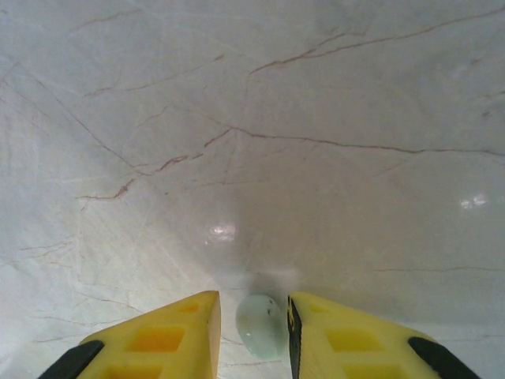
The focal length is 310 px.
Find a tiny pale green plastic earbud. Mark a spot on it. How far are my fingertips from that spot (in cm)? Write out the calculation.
Where the fingertips would meet: pixel (253, 307), depth: about 9.3 cm
Tiny pale green plastic earbud: pixel (260, 327), depth: about 9.8 cm
Ahead = object depth - fingertip depth = 9.8 - 9.3 = 0.5 cm
Right of the fingertips: about 0.2 cm
Down from the fingertips: about 0.8 cm
Distance = sqrt(ahead^2 + right^2 + down^2) = sqrt(0.5^2 + 0.2^2 + 0.8^2) = 1.0 cm
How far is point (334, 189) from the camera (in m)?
0.080
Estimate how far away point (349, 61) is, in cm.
6.7
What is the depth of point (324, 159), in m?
0.077
